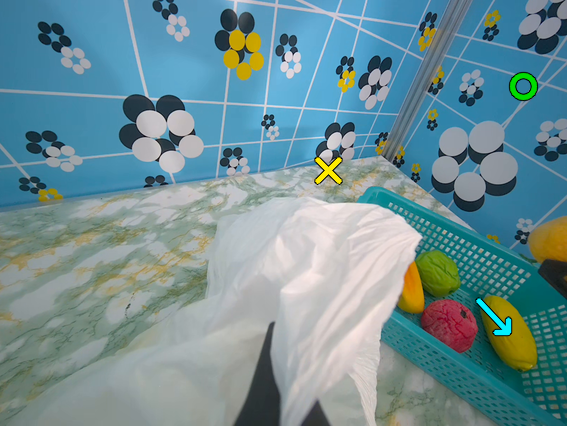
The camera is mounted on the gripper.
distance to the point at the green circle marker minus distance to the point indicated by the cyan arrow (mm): 153
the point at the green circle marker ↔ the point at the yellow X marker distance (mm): 469
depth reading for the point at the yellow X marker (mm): 703
